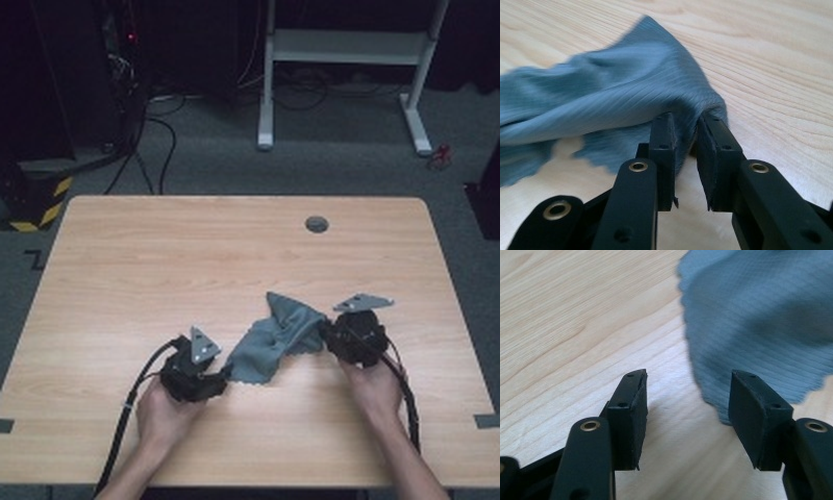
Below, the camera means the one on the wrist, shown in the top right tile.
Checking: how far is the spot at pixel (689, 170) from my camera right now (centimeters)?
around 13.2 cm
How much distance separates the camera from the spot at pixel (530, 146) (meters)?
around 0.133 m
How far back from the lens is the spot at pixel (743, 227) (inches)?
around 2.7 in
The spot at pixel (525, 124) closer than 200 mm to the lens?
yep
